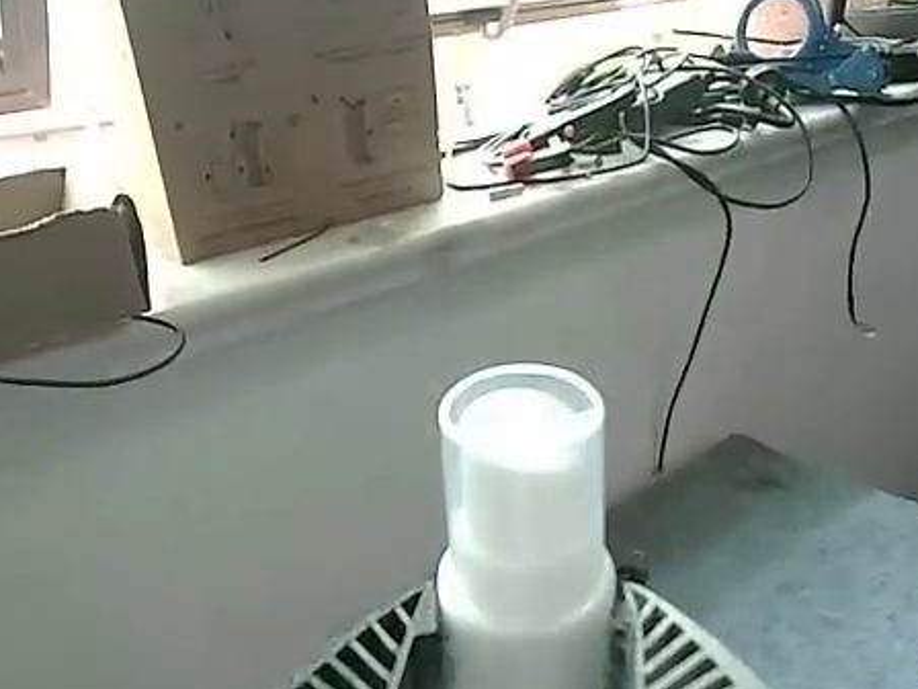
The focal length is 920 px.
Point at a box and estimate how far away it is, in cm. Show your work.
Pixel: (277, 101)
Edge pixels: (122, 123), (435, 101)
Apparent size = sqrt((435 - 122)^2 + (123 - 101)^2) = 314 px
Real size ≈ 18.6 cm
Distance = focal length * real size / apparent size = 920 * 18.6 / 314 = 54.5 cm
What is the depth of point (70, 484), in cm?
48.2
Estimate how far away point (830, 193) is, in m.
0.867
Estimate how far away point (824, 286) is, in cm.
90.9
